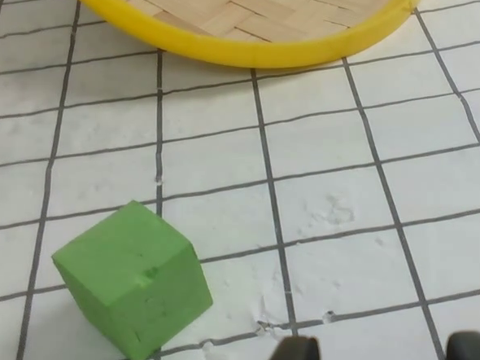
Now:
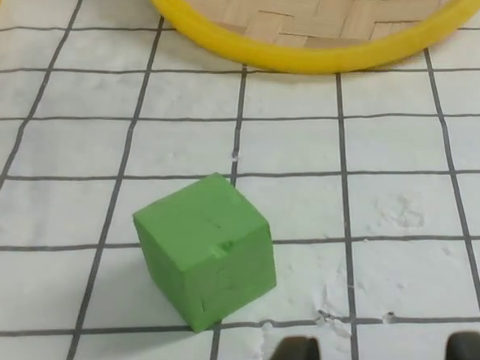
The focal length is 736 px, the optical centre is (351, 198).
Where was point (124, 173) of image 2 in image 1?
[47, 215]
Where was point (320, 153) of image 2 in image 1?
[244, 164]
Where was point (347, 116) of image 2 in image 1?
[268, 123]
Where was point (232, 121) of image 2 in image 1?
[152, 146]
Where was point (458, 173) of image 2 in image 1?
[383, 163]
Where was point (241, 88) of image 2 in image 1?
[158, 111]
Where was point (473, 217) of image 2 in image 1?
[401, 203]
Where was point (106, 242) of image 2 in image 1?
[36, 287]
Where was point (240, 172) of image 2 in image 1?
[165, 195]
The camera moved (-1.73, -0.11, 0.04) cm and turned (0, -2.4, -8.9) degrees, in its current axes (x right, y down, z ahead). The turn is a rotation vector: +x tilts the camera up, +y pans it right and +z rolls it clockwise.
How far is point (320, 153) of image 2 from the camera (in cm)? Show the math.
Match in image 1: (244, 164)
Lens distortion: small
Corrected for the turn = (244, 164) rotated by (0, 2.4, 8.9) degrees = (282, 150)
Disparity in x = 282 − 320 = -38 px
Pixels from centre = 282 − 351 = -69 px
Depth = (focal length × move right − pixels from centre × move ahead) / disparity = (736 × (-1.73) − (-69) × 0.04) / (-38) = (-1273.28 − (-2.76)) / (-38) = -1270.52 / (-38) = 33.4 cm
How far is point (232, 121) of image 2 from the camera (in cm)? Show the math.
Match in image 1: (152, 146)
Lens distortion: small
Corrected for the turn = (152, 146) rotated by (0, 2.4, 8.9) degrees = (195, 119)
Disparity in x = 195 − 232 = -37 px
Pixels from centre = 195 − 351 = -156 px
Depth = (focal length × move right − pixels from centre × move ahead) / disparity = (736 × (-1.73) − (-156) × 0.04) / (-37) = (-1273.28 − (-6.24)) / (-37) = -1267.04 / (-37) = 34.2 cm
